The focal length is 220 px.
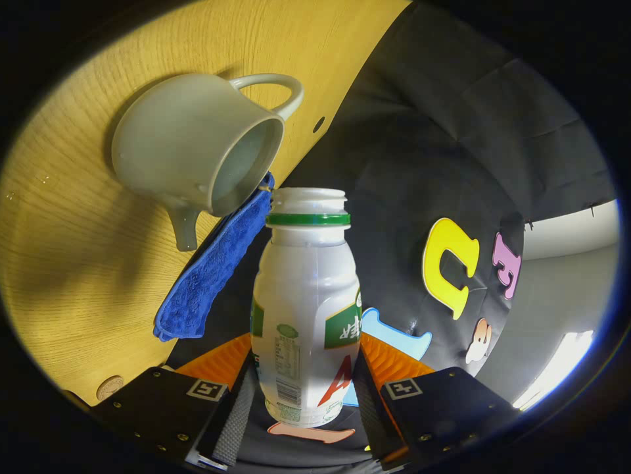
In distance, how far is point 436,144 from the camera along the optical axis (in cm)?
57.6

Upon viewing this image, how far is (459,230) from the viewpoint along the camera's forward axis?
603 mm

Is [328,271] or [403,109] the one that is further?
[403,109]

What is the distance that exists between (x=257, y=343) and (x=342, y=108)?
0.709 meters

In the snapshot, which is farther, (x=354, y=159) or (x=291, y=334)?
(x=354, y=159)

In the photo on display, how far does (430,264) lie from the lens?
0.555 m

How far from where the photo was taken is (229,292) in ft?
1.468

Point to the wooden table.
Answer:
(71, 263)

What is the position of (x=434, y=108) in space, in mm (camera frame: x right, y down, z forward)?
(444, -536, 537)

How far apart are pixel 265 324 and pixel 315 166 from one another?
59.2cm

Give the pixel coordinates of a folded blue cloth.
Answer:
(210, 270)

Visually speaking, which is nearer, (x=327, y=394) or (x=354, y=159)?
(x=327, y=394)

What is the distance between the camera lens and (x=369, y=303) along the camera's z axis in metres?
0.481

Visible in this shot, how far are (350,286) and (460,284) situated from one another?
70.8 cm

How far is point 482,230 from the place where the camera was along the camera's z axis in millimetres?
660

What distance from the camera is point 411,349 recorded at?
473mm

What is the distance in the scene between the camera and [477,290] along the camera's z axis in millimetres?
603

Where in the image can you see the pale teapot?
(177, 145)

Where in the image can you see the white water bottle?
[305, 295]

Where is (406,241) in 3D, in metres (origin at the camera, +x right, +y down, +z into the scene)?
(0.260, 0.015, 0.558)

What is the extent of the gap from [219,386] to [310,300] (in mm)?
61
